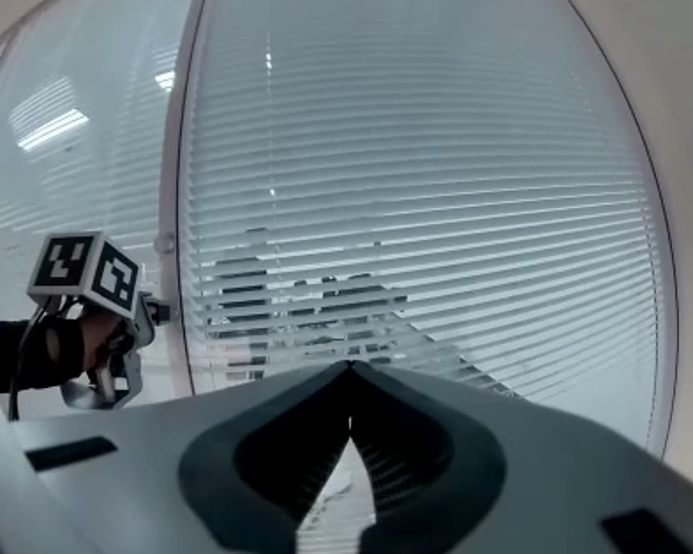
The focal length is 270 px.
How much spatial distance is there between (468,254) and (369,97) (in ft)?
1.066

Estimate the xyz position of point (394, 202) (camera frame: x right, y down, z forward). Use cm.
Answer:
(7.6, -11.8, 40.7)

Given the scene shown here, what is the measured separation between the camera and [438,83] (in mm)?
405

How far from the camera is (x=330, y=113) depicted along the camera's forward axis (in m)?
0.407

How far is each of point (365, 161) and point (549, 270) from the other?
377mm

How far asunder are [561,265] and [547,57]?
49.8cm

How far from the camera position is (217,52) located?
0.407 meters

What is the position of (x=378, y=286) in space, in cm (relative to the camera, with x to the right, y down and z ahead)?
(4.8, 1.5, 40.7)

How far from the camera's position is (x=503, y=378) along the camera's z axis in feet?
1.331

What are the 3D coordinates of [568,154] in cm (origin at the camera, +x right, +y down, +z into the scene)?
(45.2, -23.0, 40.3)

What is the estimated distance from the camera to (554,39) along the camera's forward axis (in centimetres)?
39.9

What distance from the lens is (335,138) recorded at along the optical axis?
40.8 centimetres

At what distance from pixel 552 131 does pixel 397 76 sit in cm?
33.9

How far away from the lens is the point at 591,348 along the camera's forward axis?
0.406m

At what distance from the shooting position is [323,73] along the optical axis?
407 millimetres

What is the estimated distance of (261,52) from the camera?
1.335 feet

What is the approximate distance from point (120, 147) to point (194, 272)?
1.078ft

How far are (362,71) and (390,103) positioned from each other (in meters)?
0.090
